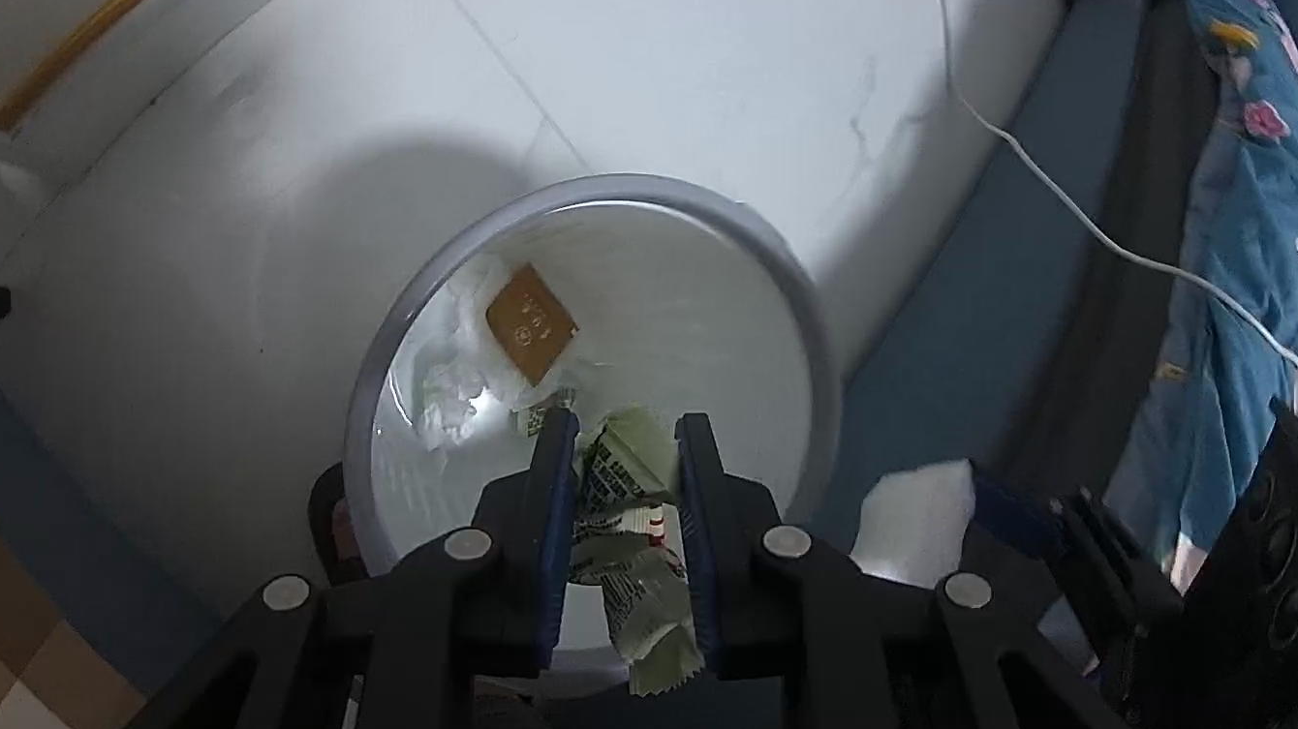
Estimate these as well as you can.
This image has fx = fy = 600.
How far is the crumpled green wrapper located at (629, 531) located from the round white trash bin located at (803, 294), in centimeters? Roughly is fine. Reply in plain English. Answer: The real-world distance between the crumpled green wrapper and the round white trash bin is approximately 15 centimetres.
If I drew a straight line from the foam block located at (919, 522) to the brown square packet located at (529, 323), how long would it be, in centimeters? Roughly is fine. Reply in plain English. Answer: The actual distance between the foam block and the brown square packet is close to 30 centimetres.
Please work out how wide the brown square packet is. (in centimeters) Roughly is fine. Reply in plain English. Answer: A grasp on the brown square packet requires a jaw opening of about 5 centimetres.
